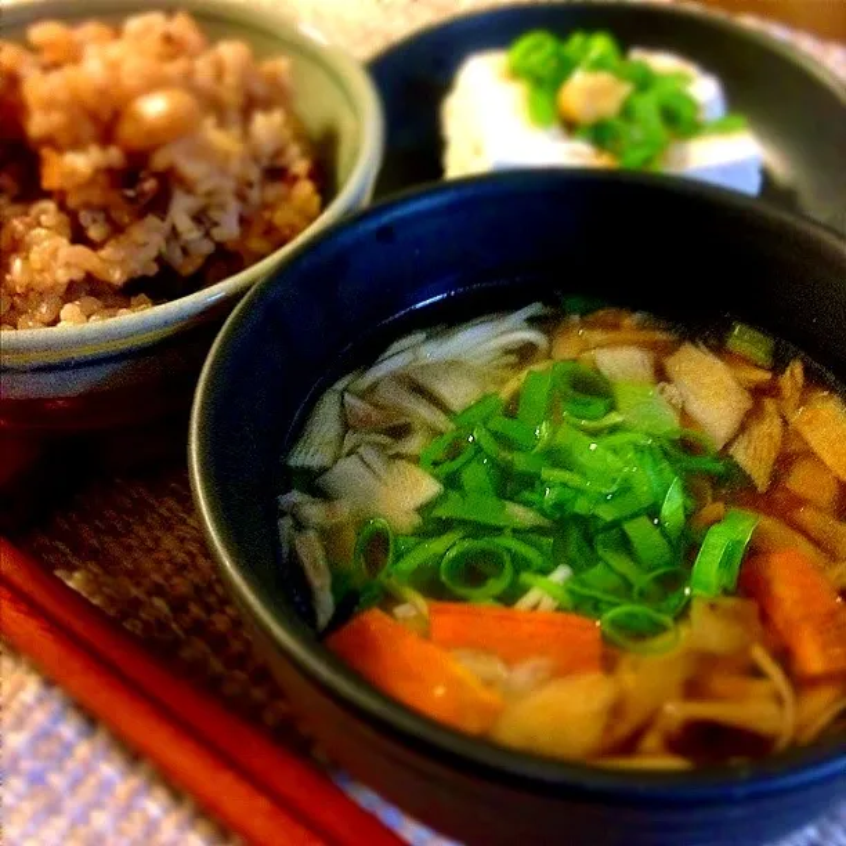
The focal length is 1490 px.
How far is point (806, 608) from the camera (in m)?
0.250
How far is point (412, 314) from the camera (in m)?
0.308
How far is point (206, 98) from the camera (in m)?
0.300
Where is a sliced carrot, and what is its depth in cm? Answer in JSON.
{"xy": [416, 672], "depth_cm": 24.1}
